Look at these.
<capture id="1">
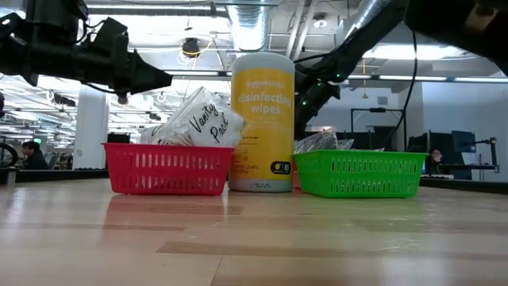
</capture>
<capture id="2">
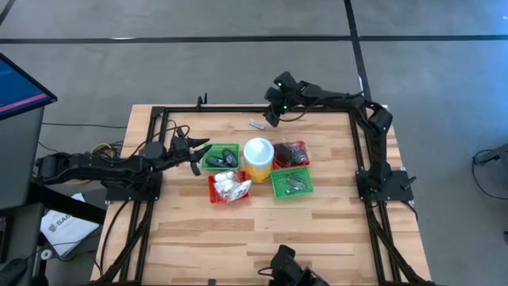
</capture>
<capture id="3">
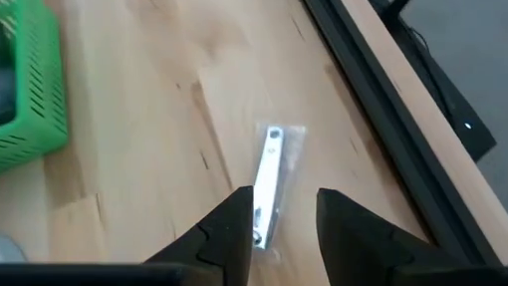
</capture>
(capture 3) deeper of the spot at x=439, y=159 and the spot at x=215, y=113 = spot at x=215, y=113
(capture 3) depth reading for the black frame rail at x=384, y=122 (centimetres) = 19.5
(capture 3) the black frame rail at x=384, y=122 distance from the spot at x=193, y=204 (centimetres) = 13.0
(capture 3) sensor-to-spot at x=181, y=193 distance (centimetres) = 21.6
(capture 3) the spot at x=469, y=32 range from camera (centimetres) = 117.4
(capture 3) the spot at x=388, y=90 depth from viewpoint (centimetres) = 19.8
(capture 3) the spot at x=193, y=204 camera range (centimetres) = 21.2
